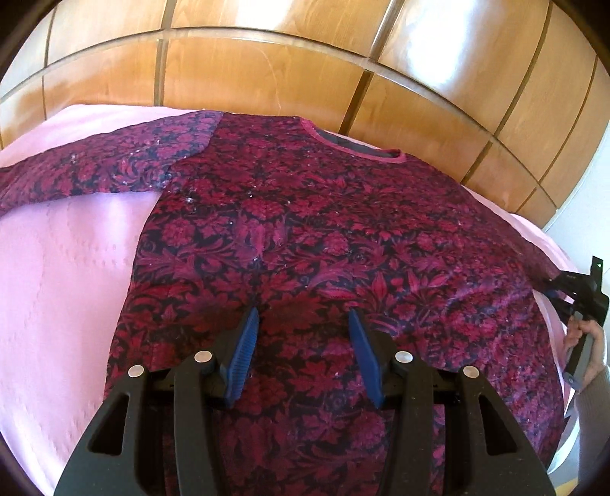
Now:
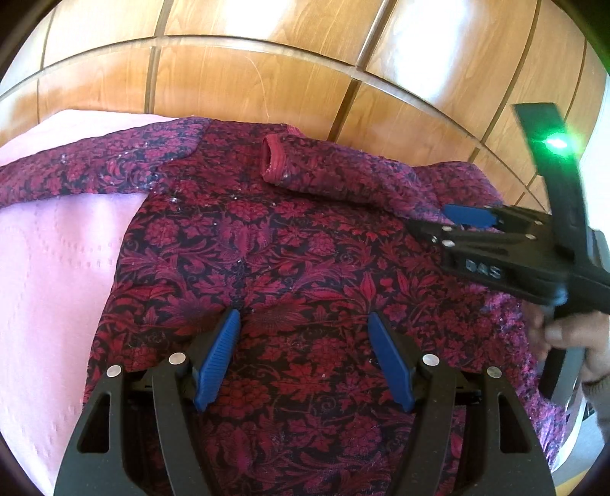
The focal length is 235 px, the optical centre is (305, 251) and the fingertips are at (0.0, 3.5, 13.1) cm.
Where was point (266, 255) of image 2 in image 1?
[282, 254]
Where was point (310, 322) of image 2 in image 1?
[325, 321]
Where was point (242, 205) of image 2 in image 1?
[257, 203]
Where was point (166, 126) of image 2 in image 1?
[176, 120]
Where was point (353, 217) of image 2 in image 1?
[367, 216]
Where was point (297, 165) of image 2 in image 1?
[311, 162]
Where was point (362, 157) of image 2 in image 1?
[375, 153]
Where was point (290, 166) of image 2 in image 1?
[304, 162]
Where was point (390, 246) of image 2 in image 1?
[403, 245]
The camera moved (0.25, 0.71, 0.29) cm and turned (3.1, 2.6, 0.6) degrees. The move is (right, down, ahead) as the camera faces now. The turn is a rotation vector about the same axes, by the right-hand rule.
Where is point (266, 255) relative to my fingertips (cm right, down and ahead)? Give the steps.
Match in image 1: (282, 254)
Lens distortion: small
With the camera's turn undone = (282, 254) rotated by (-3.1, -2.6, -0.6) degrees = (271, 267)
Shift in y = 267 - 255 = 12 px
Pixels from centre = 267 - 251 = 16 px
Depth = (focal length · move down - pixels from centre · move ahead) / shift = (235 · 0.71 - 16 · 0.29) / 12 = (166.85 - 4.64) / 12 = 162.21 / 12 = 13.5 cm
Right of the camera = (x - centre x) · depth / focal length = (266 - 305) · 13.5 / 235 = -2.2 cm
Down from the camera = (y - centre y) · depth / focal length = (255 - 251) · 13.5 / 235 = 0.2 cm
Offset = (right, down, depth) - fingertips = (-2.2, 0.2, 13.5) - (0.0, 3.5, 13.1) = (-2.2, -3.3, 0.4) cm
Is that point where the fingertips would close? no
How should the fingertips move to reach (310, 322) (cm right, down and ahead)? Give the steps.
Match in image 1: (325, 321)
Lens distortion: small
With the camera's turn undone = (325, 321) rotated by (-3.1, -2.6, -0.6) degrees = (315, 335)
Shift in y = 335 - 322 = 13 px
Pixels from centre = 335 - 251 = 84 px
Depth = (focal length · move down - pixels from centre · move ahead) / shift = (235 · 0.71 - 84 · 0.29) / 13 = (166.85 - 24.36) / 13 = 142.49 / 13 = 11.0 cm
Right of the camera = (x - centre x) · depth / focal length = (310 - 305) · 11.0 / 235 = 0.2 cm
Down from the camera = (y - centre y) · depth / focal length = (322 - 251) · 11.0 / 235 = 3.3 cm
Offset = (right, down, depth) - fingertips = (0.2, 3.3, 11.0) - (0.0, 3.5, 13.1) = (0.2, -0.2, -2.1) cm
Is that point where the fingertips would close? yes
